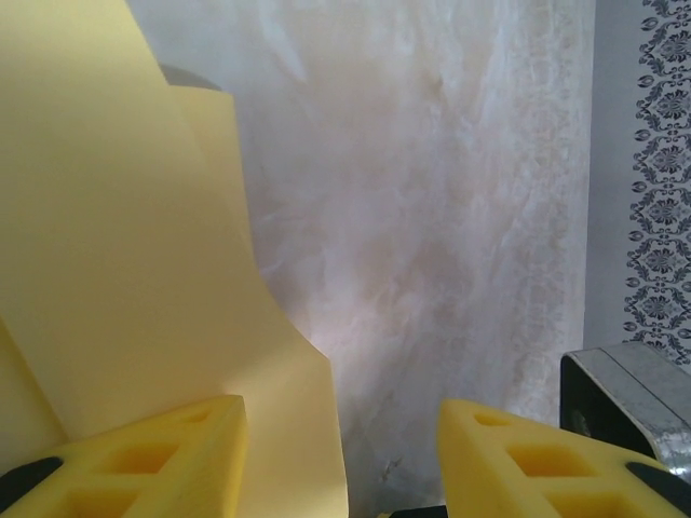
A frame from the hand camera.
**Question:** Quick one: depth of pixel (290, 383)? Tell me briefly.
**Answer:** 11.0 cm from the camera.

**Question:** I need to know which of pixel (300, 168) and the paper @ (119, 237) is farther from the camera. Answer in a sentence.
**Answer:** It's pixel (300, 168).

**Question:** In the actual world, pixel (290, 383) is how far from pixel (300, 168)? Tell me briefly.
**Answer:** ~5.7 cm

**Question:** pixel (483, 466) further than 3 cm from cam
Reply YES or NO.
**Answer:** YES

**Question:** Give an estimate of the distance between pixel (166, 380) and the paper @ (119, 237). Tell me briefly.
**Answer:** About 2.9 cm apart.

